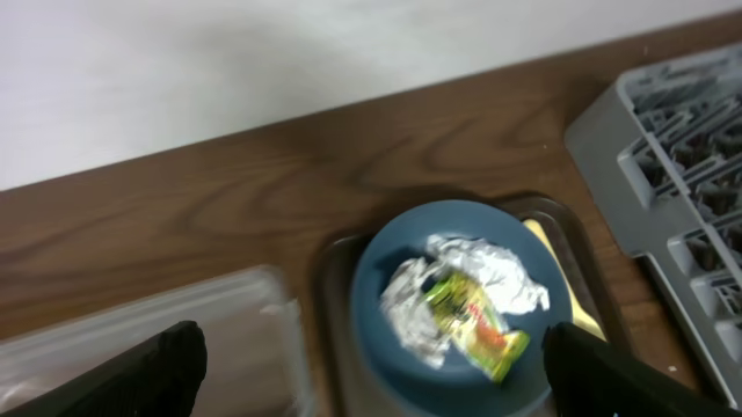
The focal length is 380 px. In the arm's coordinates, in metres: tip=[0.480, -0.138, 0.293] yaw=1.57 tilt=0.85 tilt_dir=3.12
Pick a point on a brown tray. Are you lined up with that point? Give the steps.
Brown tray: pixel (362, 400)
Going straight down, the gripper lands at: (364, 358)
Error right in the image ≈ -0.001 m
Error up in the image ≈ -0.037 m
Image right, in the arm's axes = (cos(yaw), sin(yaw)) = (cos(1.57), sin(1.57)) = (0.001, 1.000)
Image up, in the arm's axes = (-sin(yaw), cos(yaw)) = (-1.000, 0.001)
Move = error right × image right + error up × image up = -0.001 × (0.001, 1.000) + (-0.037) × (-1.000, 0.001) = (0.037, -0.001) m
Target = tip + move = (0.480, -0.138) + (0.037, -0.001) = (0.517, -0.139) m
Distance to move = √(0.037² + (-0.001)²) = 0.037 m
Lined up (within 0.02 m)? 0.037 ≥ 0.02, so no
